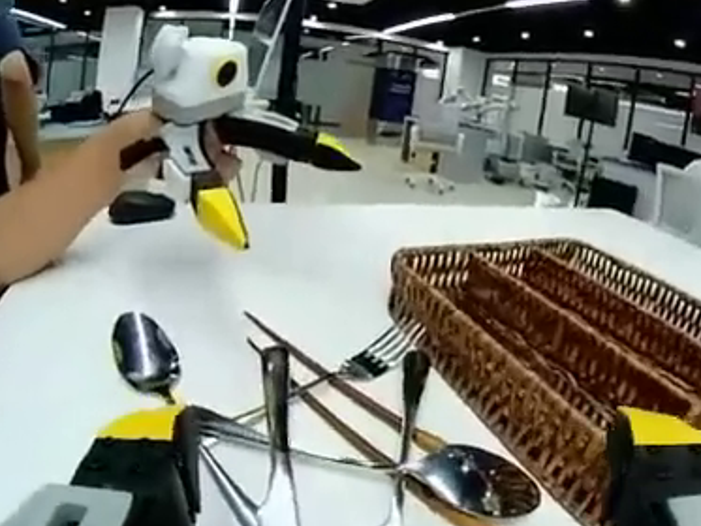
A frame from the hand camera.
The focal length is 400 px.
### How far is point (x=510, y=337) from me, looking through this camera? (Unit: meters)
0.300 m

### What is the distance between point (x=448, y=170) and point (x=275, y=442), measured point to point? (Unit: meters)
4.422 m

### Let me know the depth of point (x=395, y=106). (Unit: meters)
5.140 m

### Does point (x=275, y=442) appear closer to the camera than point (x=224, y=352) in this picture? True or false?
true

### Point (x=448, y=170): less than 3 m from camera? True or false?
false

